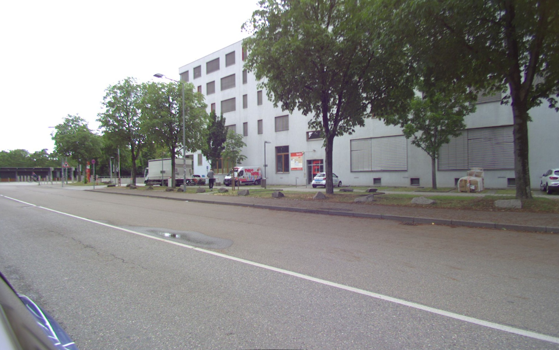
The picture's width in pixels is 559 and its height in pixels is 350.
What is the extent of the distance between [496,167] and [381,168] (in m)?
9.25

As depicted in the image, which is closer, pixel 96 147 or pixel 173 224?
pixel 173 224

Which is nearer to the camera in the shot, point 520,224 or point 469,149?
point 520,224

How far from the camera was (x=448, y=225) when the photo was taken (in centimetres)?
809

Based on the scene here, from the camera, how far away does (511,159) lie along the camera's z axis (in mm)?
22793

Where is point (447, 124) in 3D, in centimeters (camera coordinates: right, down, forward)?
(1242, -349, 2099)

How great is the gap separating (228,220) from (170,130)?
17.5m

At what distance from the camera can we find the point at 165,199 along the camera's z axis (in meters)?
18.6

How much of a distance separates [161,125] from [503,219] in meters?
23.6

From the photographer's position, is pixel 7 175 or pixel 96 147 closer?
pixel 96 147

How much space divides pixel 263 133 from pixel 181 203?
80.1 ft

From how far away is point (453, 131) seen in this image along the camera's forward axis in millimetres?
22282

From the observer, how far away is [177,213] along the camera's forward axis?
38.5 ft

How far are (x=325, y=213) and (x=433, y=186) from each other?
19718 millimetres

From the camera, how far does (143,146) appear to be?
30.3 meters

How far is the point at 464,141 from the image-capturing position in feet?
81.4

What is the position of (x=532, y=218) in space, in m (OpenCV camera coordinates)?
(6.92, 1.17, 7.80)

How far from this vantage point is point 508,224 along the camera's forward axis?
24.3 ft

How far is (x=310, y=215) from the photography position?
10.8m

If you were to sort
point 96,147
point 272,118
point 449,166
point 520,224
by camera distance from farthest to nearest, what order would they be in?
point 96,147 > point 272,118 > point 449,166 > point 520,224

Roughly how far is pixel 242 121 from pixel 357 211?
33.9m

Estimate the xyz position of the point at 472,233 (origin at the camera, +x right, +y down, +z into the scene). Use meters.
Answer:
(4.75, 1.38, 6.97)

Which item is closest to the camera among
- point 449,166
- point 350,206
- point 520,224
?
point 520,224
